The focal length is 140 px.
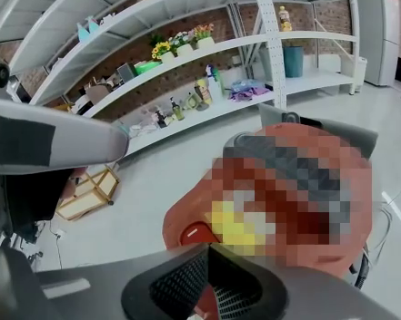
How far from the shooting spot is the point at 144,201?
799 mm

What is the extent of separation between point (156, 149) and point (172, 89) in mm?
667

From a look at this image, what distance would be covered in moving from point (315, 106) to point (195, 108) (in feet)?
3.240

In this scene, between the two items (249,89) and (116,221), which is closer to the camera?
(116,221)

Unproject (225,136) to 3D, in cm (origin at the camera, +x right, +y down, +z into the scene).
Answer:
(18.1, -17.3, 98.5)

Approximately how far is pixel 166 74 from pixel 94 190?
1.214m

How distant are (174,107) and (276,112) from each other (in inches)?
33.15

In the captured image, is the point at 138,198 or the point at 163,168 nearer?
the point at 138,198

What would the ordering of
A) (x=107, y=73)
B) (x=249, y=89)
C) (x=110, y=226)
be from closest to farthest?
(x=110, y=226), (x=249, y=89), (x=107, y=73)

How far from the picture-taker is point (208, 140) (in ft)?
3.378

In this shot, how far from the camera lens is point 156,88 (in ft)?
4.449

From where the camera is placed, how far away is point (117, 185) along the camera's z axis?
1.057 m

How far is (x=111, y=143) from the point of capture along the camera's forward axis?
81 mm

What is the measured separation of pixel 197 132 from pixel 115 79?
31.68 inches

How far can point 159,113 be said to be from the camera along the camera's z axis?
102.0 centimetres

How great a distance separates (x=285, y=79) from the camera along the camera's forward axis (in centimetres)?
104.7

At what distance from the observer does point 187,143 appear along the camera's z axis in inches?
43.52

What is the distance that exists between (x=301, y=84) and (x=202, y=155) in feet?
3.254

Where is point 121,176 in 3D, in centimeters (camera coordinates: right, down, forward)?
(-69.4, 12.8, 113.8)

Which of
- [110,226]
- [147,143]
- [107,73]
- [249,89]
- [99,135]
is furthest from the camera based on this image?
[107,73]

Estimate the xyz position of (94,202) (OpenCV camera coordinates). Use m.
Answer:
(-0.807, 0.294, 0.879)

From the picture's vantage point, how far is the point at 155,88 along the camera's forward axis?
1356 mm
